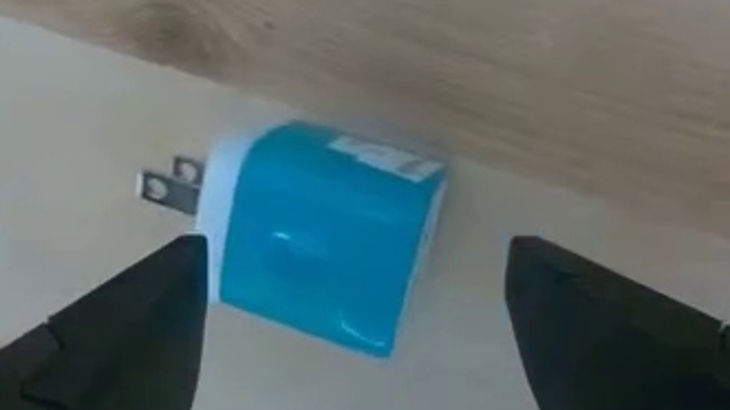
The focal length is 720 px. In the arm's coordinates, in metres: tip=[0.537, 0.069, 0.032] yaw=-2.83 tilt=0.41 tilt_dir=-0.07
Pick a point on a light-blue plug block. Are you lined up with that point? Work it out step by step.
Light-blue plug block: at (323, 232)
Where the gripper would land: (378, 236)
Offset right in the image ≈ -0.009 m
Offset up in the image ≈ 0.000 m
Image right, in the arm's axes = (cos(yaw), sin(yaw)) = (cos(-2.83), sin(-2.83)) = (-0.952, -0.307)
Image up, in the arm's axes = (-sin(yaw), cos(yaw)) = (0.307, -0.952)
Move = offset right × image right + offset up × image up = -0.009 × (-0.952, -0.307) + 0.000 × (0.307, -0.952) = (0.009, 0.003) m
New position = tip + move = (0.537, 0.069) + (0.009, 0.003) = (0.546, 0.072) m
Distance to move = √(0.009² + 0.003²) = 0.009 m
Lined up (within 0.02 m)? 0.009 < 0.02, so yes
